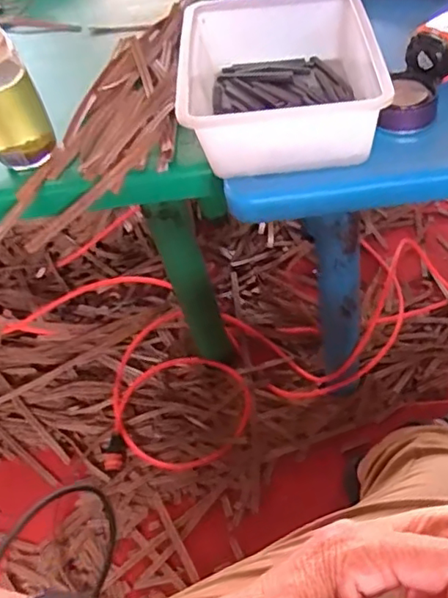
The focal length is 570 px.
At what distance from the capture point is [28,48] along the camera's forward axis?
89.2cm

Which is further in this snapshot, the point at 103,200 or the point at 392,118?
the point at 103,200

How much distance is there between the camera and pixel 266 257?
1.241 metres

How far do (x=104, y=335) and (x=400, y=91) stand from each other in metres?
0.737

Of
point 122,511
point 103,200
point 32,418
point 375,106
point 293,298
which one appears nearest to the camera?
point 375,106

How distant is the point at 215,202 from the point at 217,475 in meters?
0.712

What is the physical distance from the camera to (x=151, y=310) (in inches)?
46.30

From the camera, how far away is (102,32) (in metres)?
0.924

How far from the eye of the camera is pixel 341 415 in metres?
0.929

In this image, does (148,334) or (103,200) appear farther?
(148,334)

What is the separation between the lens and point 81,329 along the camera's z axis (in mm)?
1157

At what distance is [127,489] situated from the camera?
3.043 feet

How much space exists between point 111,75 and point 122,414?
1.746 feet

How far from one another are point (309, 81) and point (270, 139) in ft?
0.700

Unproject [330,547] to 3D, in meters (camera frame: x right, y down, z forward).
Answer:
(0.042, 0.097, 0.214)

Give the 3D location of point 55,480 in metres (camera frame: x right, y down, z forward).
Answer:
(-0.263, 0.293, 0.965)

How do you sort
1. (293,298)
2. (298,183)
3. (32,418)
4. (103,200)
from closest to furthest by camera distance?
1. (298,183)
2. (103,200)
3. (32,418)
4. (293,298)

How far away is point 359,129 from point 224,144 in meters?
0.134

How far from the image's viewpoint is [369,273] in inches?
46.77

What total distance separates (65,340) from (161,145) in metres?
0.561

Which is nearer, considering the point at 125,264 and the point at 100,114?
the point at 100,114

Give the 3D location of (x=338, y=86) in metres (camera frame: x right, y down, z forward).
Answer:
(0.143, -0.260, 0.699)

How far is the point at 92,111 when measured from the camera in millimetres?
770
